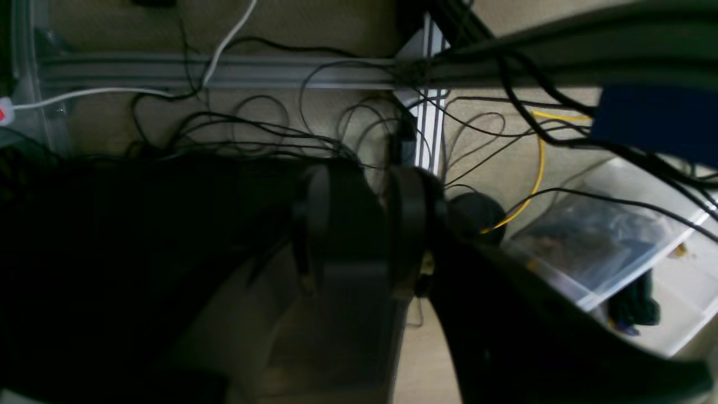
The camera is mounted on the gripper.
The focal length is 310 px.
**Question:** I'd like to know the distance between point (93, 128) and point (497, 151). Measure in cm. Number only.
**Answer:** 54.3

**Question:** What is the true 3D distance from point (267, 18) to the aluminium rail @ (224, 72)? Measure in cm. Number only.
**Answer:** 8.1

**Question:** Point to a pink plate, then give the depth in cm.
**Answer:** No pink plate in view.

